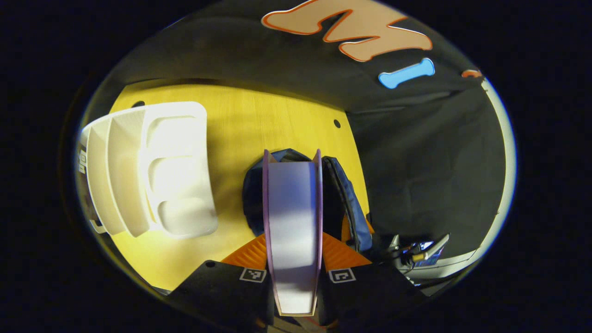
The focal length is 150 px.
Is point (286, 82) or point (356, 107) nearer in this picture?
point (286, 82)

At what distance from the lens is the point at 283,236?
3.62 inches

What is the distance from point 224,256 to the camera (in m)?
0.307

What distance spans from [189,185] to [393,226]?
55.13 inches

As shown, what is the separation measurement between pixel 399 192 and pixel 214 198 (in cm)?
124.3

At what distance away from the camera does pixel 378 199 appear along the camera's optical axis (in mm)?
1126

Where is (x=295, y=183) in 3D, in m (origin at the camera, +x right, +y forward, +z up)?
(-0.001, 0.099, -0.012)

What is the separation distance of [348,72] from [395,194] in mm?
1093

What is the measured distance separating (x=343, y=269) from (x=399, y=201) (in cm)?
125.5

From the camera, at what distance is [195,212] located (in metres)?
0.188

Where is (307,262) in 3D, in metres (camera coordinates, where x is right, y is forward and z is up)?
(0.008, 0.088, -0.078)

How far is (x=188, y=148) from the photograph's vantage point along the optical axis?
0.591ft

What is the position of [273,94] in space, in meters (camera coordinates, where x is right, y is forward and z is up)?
(-0.089, 0.500, 0.324)

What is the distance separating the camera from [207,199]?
0.208 meters

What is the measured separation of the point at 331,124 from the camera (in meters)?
0.705

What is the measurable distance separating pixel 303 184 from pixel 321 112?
0.670m

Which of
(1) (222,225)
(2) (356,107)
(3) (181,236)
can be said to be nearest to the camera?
(3) (181,236)

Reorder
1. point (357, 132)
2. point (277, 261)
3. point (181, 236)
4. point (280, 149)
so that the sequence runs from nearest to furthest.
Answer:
1. point (277, 261)
2. point (181, 236)
3. point (280, 149)
4. point (357, 132)

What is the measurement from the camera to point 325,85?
1.549 feet

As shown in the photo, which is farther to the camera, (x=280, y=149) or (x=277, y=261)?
(x=280, y=149)

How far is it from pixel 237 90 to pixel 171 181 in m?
0.412

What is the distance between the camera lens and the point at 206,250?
283mm

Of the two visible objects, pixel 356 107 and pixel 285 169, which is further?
pixel 356 107
